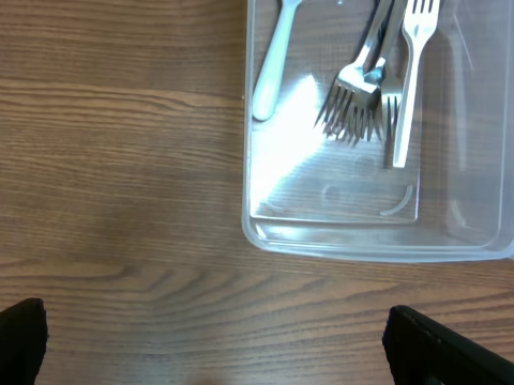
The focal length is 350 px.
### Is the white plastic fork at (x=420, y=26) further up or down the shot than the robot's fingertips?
up

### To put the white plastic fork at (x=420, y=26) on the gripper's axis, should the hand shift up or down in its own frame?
up

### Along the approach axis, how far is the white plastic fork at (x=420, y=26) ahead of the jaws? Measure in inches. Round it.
11 inches

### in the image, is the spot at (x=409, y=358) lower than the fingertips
yes

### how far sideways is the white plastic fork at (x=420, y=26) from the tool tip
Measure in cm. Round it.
18 centimeters to the right

